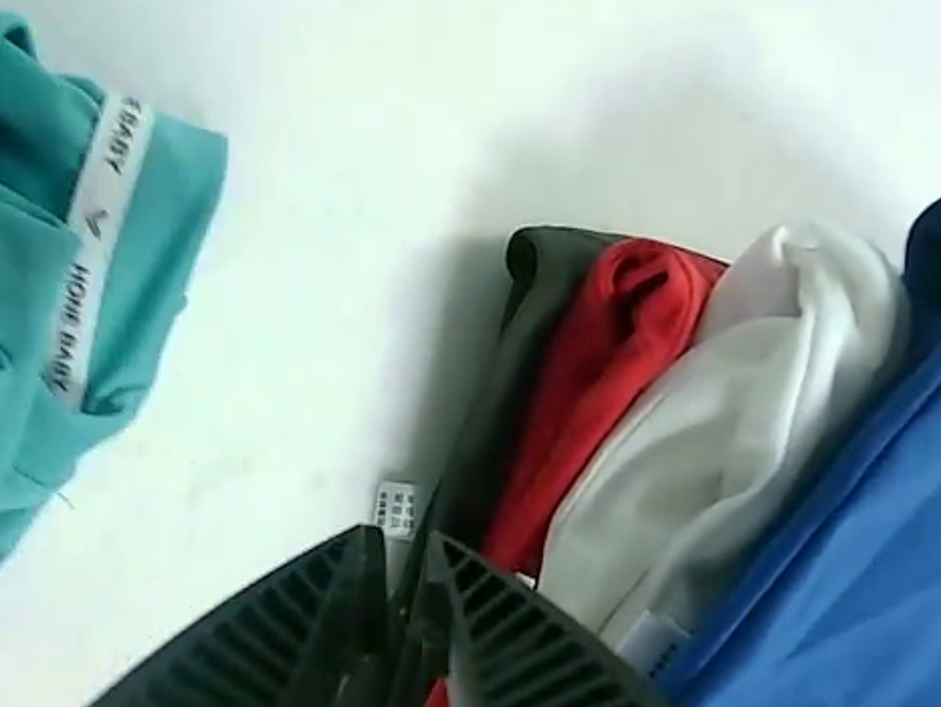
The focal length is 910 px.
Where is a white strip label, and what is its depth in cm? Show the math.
Pixel: (122, 136)
Edges: (54, 391), (130, 97)
Apparent size = sqrt((130 - 54)^2 + (391 - 97)^2) = 304 px
Actual size ≈ 6.1 cm
Distance from the camera = focal length * actual size / apparent size = 910 * 6.1 / 304 = 18.3 cm
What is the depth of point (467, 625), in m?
0.111
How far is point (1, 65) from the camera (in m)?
0.177
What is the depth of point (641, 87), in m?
0.229
